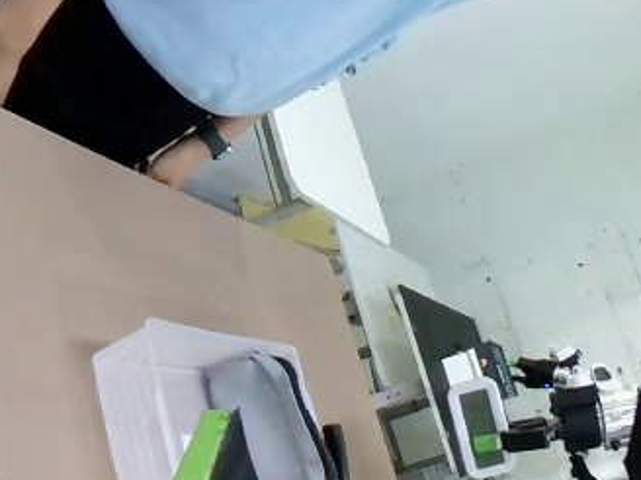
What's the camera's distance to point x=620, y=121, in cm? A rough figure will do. 318 centimetres
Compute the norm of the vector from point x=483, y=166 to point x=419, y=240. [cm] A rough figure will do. 48 centimetres
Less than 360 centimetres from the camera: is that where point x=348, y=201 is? yep
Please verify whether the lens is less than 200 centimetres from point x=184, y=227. yep
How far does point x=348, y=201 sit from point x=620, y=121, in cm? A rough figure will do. 222 centimetres
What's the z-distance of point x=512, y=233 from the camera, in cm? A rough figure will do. 325 centimetres
